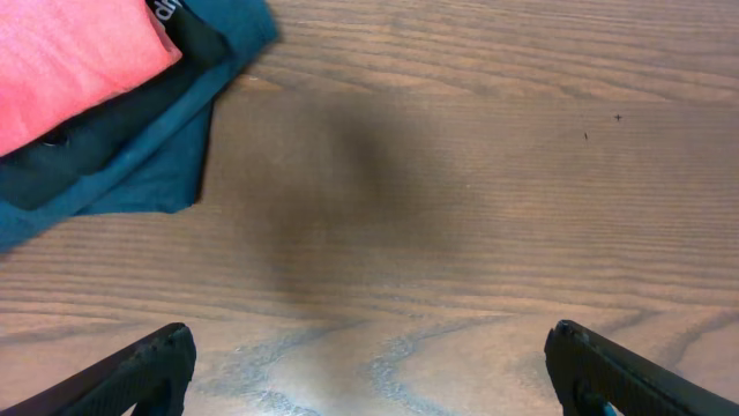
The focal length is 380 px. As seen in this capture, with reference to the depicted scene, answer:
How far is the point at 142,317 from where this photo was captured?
9.82 inches

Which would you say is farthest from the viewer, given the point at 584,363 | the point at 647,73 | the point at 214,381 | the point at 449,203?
the point at 647,73

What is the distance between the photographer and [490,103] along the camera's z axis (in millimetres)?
318

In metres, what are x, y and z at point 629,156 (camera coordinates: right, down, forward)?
(0.217, -0.044, 0.314)

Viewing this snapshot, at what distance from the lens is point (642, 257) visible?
28.9cm

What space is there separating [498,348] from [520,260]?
6.6 centimetres

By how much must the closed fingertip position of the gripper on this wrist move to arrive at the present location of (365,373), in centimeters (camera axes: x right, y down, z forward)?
(-0.4, 7.7, 15.6)

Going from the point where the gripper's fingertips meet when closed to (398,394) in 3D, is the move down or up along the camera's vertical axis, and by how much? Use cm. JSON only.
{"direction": "down", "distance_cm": 9.0}

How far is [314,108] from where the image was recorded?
304 millimetres

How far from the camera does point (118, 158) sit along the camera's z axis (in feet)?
0.791

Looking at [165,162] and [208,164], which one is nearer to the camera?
[165,162]

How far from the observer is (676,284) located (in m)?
0.285

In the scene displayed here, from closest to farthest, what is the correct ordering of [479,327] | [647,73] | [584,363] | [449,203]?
[584,363] → [479,327] → [449,203] → [647,73]

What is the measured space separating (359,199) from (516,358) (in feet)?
0.523

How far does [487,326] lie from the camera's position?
266mm

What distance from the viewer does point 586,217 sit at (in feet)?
0.968

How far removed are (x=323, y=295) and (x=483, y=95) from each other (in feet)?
0.692

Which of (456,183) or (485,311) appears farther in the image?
(456,183)

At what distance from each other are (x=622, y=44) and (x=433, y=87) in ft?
0.629

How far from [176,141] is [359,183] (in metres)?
0.134

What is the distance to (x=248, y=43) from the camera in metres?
0.280

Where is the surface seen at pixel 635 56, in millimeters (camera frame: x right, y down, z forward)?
(244, -142, 344)

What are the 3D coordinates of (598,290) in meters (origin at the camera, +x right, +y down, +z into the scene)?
(0.170, 0.061, 0.279)

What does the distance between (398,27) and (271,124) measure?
0.145 metres

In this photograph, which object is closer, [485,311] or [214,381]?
[214,381]

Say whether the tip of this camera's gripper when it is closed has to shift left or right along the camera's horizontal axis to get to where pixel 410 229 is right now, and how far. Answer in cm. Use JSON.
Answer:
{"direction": "right", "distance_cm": 2.9}

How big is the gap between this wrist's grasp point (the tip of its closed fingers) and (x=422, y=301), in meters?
0.179
